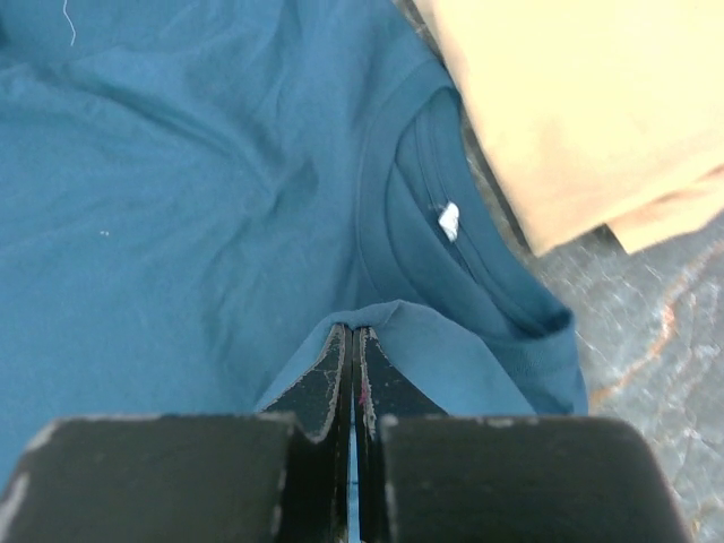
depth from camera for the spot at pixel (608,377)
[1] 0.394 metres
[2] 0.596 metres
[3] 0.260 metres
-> 3
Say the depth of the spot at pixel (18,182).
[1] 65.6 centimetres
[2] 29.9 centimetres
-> 2
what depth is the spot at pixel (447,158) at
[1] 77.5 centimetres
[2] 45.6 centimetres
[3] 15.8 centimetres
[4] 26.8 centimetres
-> 4
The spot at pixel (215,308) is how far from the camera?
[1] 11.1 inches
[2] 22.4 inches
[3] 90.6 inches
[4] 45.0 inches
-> 1
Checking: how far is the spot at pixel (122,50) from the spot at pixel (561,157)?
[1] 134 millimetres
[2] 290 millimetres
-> 2
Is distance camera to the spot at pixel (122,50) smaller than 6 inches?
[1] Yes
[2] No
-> 2
